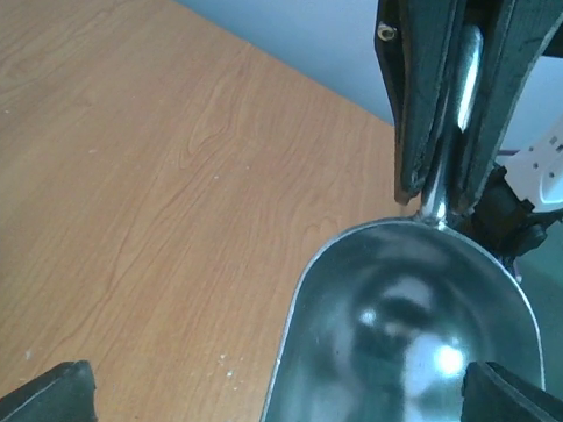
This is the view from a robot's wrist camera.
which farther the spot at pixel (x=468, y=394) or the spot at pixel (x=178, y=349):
the spot at pixel (x=178, y=349)
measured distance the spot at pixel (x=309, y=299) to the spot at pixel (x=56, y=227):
33 cm
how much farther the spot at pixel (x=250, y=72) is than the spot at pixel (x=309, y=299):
55 cm
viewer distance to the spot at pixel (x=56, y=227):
38 cm
